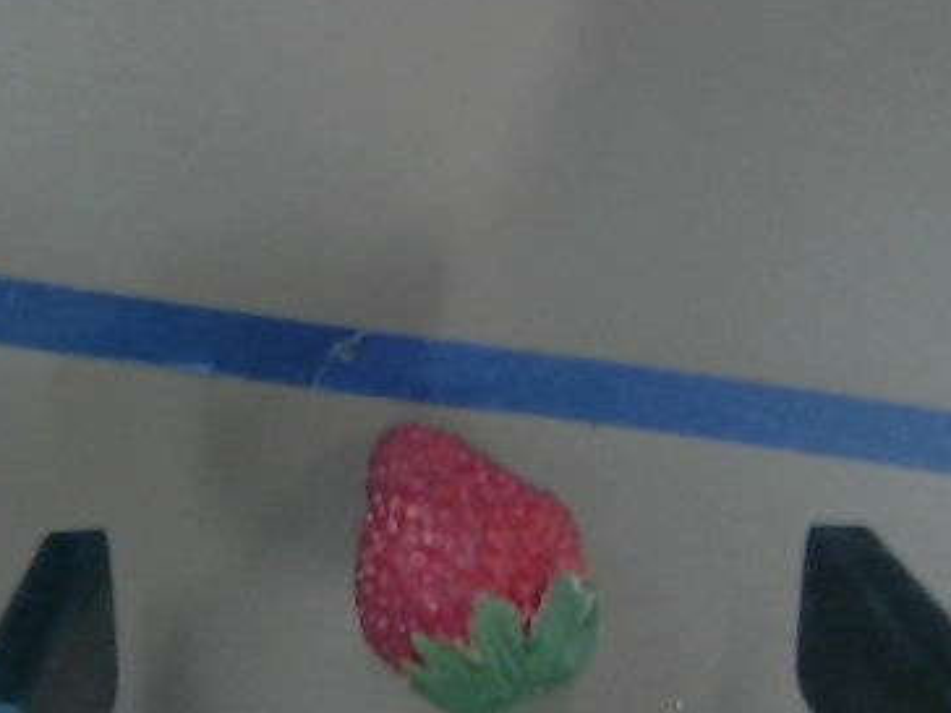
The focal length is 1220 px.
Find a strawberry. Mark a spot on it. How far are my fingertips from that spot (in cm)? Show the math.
Where the fingertips would meet: at (453, 570), depth ≈ 15.9 cm
Strawberry: at (476, 602), depth ≈ 15.8 cm
Ahead = object depth - fingertip depth = 15.8 - 15.9 = -0.1 cm
Right of the fingertips ≈ 0.3 cm
Down from the fingertips ≈ 0.4 cm
Distance = √(ahead² + right² + down²) = √((-0.1)² + 0.3² + 0.4²) = 0.5 cm
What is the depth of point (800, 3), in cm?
16.3
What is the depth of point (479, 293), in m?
0.171
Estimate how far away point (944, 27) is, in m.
0.166
